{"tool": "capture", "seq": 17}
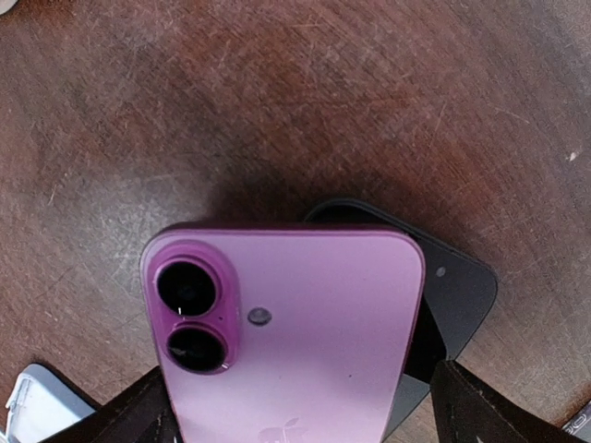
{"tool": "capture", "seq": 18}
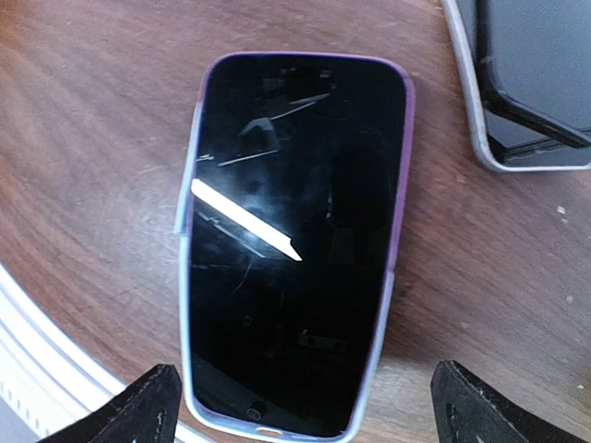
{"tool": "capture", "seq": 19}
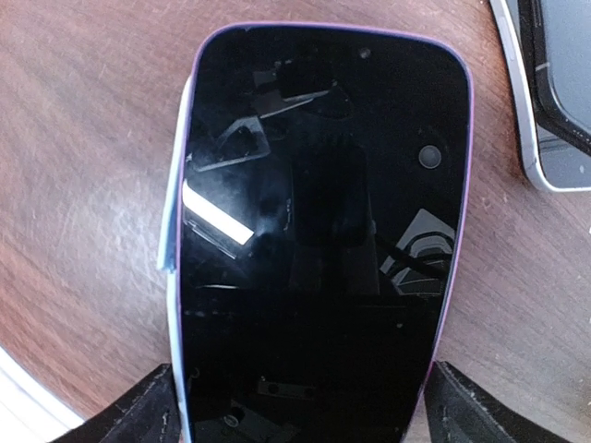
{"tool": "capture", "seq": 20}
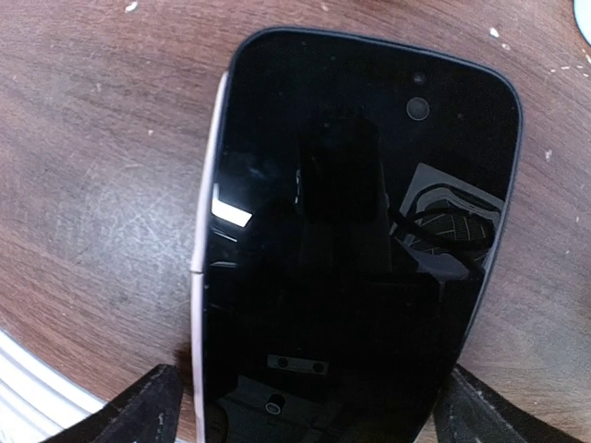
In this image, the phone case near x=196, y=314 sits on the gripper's left.
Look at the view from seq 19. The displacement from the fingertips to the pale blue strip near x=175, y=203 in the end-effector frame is 3.3 cm to the left, 6.0 cm up and 0.8 cm forward.
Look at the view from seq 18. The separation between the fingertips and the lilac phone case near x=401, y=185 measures 7.2 cm.
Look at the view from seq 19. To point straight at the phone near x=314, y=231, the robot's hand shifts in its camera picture up.
